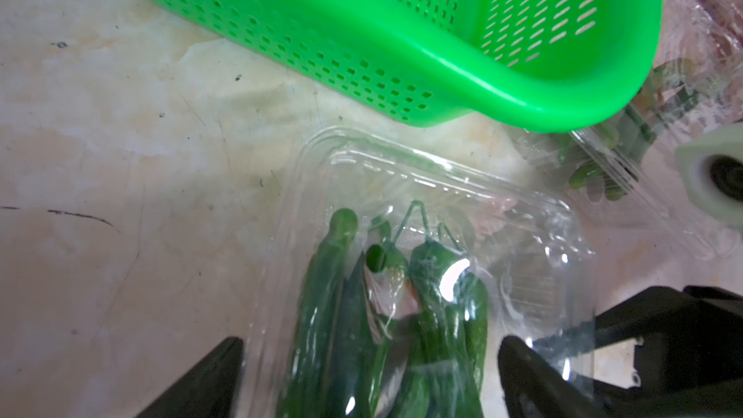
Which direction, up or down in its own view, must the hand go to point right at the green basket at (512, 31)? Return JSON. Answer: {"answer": "up"}
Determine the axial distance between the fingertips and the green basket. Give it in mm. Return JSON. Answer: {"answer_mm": 122}
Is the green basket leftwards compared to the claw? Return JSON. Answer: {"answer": false}
